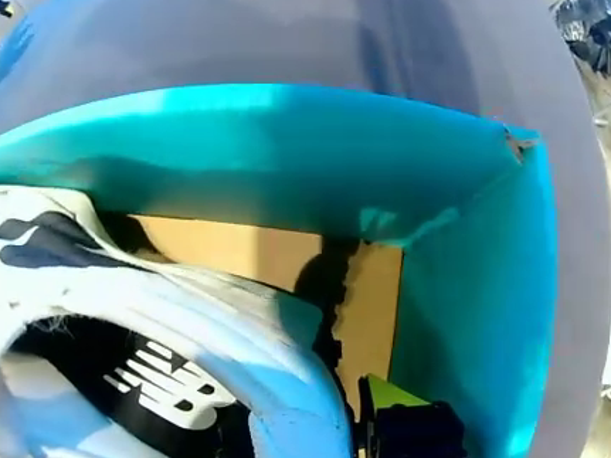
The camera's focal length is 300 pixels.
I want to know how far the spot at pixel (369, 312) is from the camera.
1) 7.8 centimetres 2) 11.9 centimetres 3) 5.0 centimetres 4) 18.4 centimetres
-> 4)
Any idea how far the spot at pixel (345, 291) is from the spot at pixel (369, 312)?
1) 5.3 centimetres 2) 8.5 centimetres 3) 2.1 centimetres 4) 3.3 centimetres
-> 3)
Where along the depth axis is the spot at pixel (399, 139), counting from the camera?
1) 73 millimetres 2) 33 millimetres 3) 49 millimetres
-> 1)
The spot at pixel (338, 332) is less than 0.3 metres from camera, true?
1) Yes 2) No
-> 1)
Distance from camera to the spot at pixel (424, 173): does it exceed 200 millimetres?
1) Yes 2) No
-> 2)
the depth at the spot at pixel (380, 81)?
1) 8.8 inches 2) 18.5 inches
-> 1)
